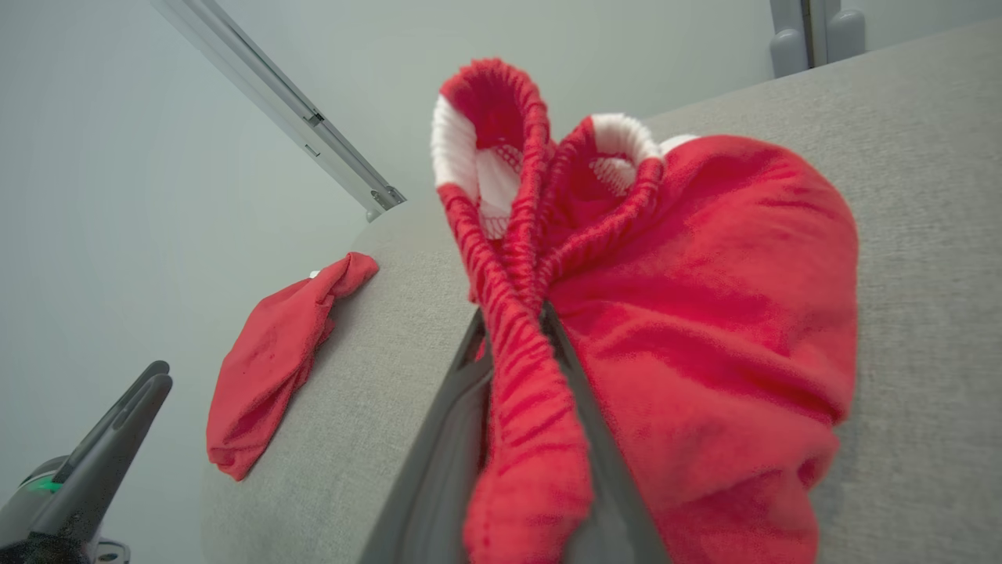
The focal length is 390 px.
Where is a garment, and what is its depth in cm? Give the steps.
Location: (286, 327)
Edge pixels: (209, 458), (331, 265)
Apparent size = √((331 - 209)² + (458 - 265)²) = 228 px
Physical size ≈ 21.8 cm
Distance = focal length · physical size / apparent size = 390 · 21.8 / 228 = 37.3 cm
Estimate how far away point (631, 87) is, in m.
0.666
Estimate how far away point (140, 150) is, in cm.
69.2
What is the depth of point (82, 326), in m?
0.628
